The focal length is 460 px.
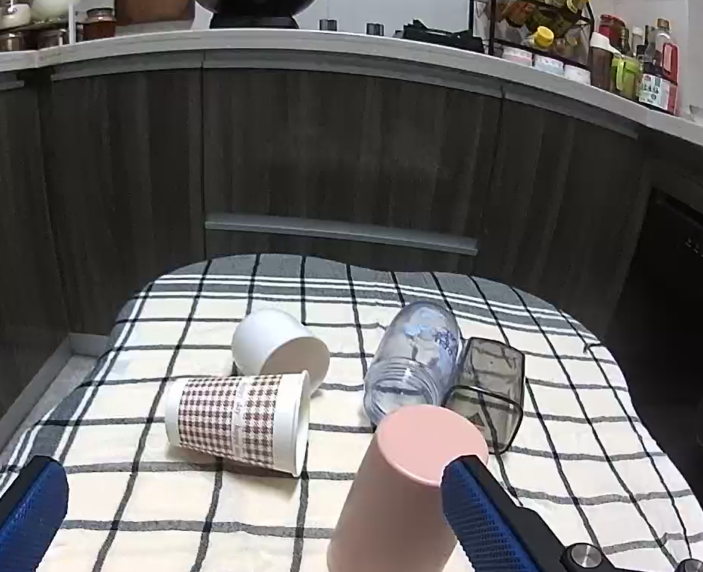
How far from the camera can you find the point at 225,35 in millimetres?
752

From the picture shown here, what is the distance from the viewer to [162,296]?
0.509 m

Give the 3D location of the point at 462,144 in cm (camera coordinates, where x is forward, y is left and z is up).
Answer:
(89.2, -23.4, 28.7)

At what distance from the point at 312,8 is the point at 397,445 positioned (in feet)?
4.586

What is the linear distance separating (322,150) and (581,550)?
88.6 centimetres

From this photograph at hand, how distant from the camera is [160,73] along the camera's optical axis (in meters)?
0.790

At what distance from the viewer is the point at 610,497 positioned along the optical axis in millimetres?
317

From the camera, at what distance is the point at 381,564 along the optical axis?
20.6 cm

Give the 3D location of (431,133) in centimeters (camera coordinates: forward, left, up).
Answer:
(88.1, -17.0, 30.5)

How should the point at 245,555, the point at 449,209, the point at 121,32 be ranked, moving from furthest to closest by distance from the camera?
the point at 121,32, the point at 449,209, the point at 245,555

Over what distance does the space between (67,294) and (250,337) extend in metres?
0.893

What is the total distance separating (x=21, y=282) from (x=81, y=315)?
0.784 ft

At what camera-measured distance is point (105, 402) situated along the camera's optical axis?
33.5cm

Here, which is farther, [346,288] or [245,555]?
[346,288]

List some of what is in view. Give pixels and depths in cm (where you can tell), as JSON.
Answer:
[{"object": "smoky grey cup", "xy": [488, 391], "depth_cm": 33.9}, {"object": "clear printed cup", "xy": [410, 369]}, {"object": "checked cloth", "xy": [186, 570], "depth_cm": 21.9}, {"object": "houndstooth paper cup", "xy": [238, 425], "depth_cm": 27.8}, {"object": "pink cup", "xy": [402, 507], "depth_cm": 19.1}, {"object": "white cup", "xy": [279, 346], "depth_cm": 34.1}]

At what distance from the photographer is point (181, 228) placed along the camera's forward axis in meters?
0.944

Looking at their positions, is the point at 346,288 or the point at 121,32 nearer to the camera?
the point at 346,288

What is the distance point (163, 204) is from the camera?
917 millimetres
